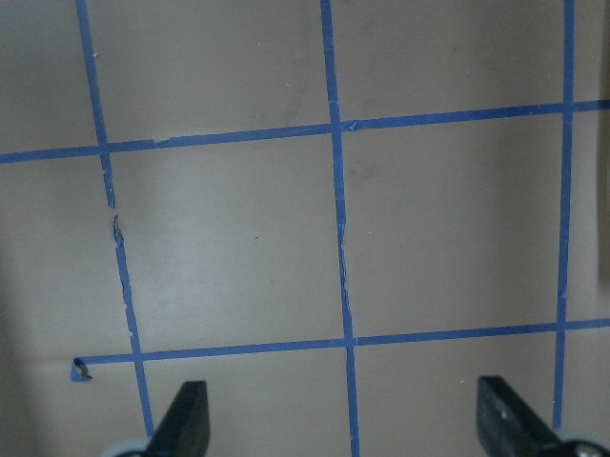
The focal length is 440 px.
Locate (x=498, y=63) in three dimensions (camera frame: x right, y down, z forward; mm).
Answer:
(192, -167, 446)

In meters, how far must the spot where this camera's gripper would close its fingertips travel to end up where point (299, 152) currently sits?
0.337

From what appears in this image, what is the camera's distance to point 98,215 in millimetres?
485

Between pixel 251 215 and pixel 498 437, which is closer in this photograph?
pixel 498 437

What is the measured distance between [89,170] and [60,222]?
0.222 ft

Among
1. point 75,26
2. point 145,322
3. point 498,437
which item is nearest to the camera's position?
point 498,437

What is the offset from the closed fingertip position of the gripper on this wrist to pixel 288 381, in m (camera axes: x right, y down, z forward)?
(-0.034, 0.122, 0.361)

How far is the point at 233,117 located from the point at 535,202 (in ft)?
1.091

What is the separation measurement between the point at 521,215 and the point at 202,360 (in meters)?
0.393

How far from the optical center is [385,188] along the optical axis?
473 mm

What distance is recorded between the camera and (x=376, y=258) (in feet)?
1.605

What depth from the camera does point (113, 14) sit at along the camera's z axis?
44.2 centimetres

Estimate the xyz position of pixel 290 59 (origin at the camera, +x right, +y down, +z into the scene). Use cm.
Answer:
(-1.7, -17.1, 44.8)

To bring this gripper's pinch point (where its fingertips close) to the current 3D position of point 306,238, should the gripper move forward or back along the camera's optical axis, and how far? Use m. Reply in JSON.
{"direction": "forward", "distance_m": 0.326}

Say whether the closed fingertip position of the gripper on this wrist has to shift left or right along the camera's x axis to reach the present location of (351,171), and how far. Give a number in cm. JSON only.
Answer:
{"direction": "right", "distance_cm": 3.5}

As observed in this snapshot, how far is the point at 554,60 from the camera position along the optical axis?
0.444 meters

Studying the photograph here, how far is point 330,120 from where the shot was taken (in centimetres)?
46.0

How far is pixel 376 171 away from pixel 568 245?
0.225 m

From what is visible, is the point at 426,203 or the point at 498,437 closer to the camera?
the point at 498,437

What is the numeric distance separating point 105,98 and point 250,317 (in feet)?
0.922

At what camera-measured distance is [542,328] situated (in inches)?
19.79

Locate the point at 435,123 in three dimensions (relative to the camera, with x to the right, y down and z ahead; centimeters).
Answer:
(13.2, -10.9, 45.9)

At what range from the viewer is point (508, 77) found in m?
0.448

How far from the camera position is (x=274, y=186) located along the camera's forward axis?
1.558 ft

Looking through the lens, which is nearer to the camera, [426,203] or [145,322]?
[426,203]

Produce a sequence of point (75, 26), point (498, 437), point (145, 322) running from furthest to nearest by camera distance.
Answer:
point (145, 322)
point (75, 26)
point (498, 437)

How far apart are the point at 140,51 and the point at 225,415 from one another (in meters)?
0.419
